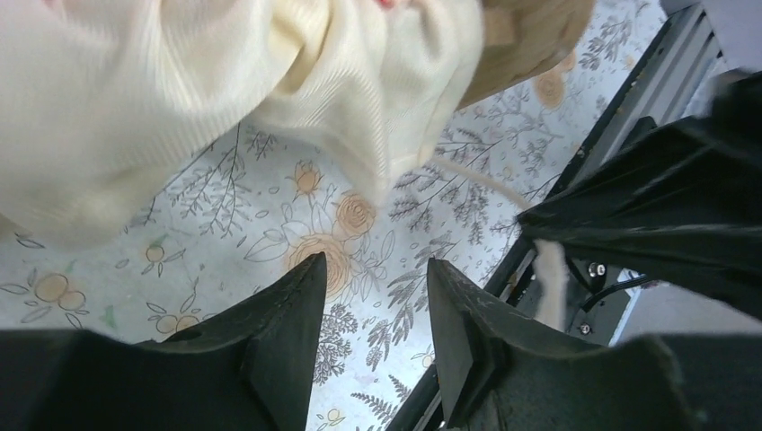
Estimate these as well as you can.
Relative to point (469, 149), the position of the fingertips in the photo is lower.
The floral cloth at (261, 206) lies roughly 0.10 m from the fingertips.
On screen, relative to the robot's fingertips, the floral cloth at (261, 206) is higher.
